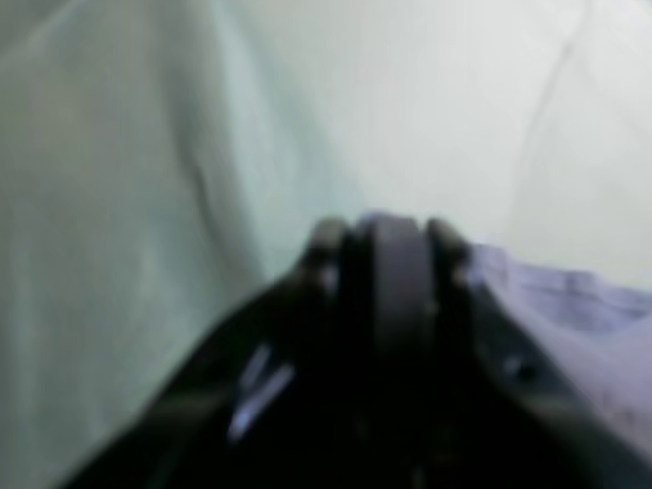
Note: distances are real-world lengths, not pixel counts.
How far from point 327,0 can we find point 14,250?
238 mm

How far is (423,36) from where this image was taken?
1.430 feet

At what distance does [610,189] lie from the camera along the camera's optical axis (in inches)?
16.80

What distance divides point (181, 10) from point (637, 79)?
1.067 ft

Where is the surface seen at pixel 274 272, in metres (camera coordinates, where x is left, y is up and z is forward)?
(0.022, -0.013, 0.307)

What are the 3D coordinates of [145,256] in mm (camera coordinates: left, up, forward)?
(73, -6, 291)

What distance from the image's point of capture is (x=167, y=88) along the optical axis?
0.342 metres

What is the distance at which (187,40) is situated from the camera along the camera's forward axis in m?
0.363

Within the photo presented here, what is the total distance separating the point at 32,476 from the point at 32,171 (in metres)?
0.124

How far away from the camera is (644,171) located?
0.450m

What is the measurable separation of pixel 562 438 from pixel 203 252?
24.3 cm

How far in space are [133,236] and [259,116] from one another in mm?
96

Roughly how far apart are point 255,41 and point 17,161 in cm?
14.3

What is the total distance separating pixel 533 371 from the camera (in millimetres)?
84

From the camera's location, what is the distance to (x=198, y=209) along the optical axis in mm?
312

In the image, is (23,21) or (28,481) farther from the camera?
(23,21)

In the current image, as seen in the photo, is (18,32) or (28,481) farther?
(18,32)

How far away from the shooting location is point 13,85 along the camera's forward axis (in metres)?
0.313

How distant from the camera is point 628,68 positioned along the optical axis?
1.664 feet

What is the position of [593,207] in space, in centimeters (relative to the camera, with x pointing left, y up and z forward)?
(-16.0, 2.1, 41.1)
